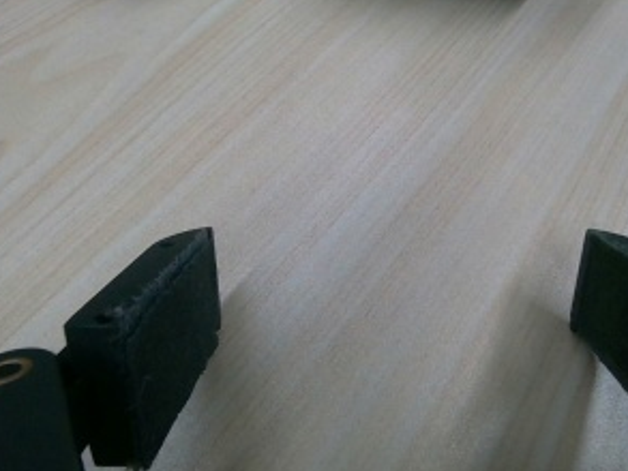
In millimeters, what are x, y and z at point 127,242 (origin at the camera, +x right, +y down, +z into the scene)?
(-45, 2, 116)

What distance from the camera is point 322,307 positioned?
0.105 meters

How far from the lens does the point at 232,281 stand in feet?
0.359

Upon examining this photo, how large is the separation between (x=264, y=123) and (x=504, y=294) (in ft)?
0.256

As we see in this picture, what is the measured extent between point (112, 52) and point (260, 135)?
59 mm

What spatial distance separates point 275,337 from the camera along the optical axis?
0.336ft

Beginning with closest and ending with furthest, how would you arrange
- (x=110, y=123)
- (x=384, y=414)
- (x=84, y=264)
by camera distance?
(x=384, y=414)
(x=84, y=264)
(x=110, y=123)

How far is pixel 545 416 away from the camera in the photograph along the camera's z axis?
9.0 cm

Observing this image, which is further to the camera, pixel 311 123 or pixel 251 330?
pixel 311 123

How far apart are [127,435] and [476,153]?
0.102m

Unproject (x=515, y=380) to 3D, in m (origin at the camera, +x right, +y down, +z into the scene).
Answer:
(0.042, 0.030, 0.094)

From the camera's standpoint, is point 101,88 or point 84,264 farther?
point 101,88

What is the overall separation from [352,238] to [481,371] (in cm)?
4.1

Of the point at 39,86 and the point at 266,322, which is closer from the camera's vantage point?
the point at 266,322

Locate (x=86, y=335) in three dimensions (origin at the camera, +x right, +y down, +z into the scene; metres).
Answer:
(-0.028, 0.012, 0.060)

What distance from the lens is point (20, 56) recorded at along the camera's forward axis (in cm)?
15.0

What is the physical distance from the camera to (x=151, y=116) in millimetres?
135

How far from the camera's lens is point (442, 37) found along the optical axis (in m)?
0.143

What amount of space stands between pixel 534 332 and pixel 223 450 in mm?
69

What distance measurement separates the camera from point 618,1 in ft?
0.481

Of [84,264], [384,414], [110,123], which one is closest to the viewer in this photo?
[384,414]

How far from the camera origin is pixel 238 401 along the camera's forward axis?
0.097 metres
